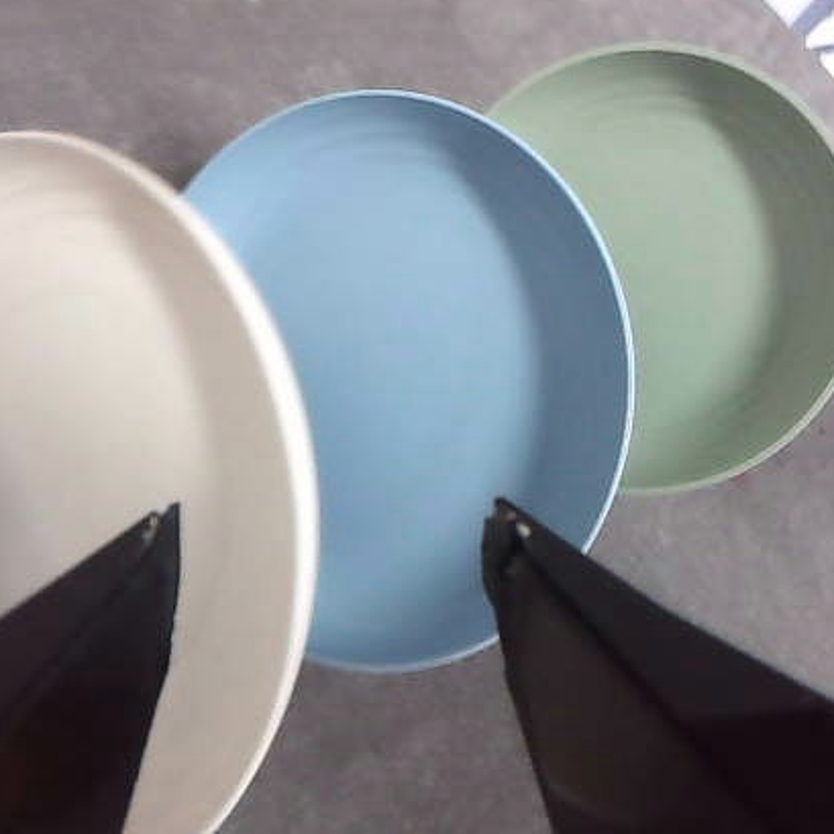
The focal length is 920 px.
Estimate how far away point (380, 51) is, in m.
0.61
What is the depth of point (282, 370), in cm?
21.0
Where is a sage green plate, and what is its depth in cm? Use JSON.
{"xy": [712, 182], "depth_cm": 40.5}
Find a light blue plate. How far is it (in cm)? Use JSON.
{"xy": [431, 272], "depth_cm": 33.3}
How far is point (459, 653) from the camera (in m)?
0.29
